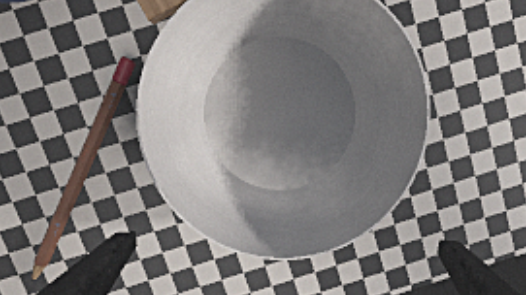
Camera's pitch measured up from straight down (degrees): 8
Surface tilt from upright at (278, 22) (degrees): 40
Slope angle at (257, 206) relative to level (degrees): 53
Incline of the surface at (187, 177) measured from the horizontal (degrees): 62
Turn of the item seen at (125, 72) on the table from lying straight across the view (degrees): 64
